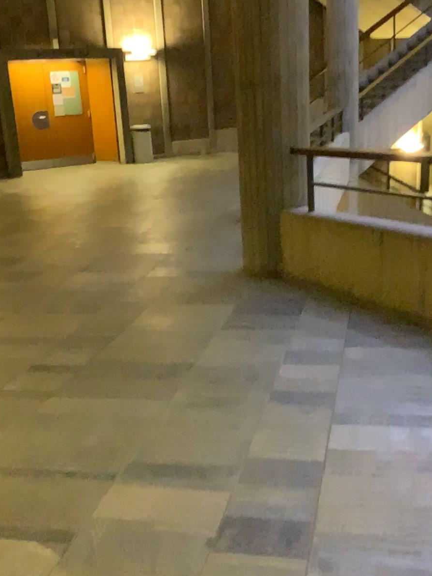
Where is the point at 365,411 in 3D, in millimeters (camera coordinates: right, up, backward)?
(644, -532, -3308)

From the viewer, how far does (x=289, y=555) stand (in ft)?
7.56

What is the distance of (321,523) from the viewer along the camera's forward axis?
246 cm

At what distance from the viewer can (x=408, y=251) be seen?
452cm

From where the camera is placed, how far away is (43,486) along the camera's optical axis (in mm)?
2815

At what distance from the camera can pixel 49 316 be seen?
4.89 m

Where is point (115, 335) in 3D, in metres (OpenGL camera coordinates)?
(-0.59, -0.28, -4.50)

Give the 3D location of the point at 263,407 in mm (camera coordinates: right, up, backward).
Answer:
(213, -534, -3419)

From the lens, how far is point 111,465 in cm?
296

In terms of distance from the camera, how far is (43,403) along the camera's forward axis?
3.57 meters

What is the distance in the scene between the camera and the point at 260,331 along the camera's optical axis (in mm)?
4487

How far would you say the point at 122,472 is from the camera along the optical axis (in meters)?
2.89
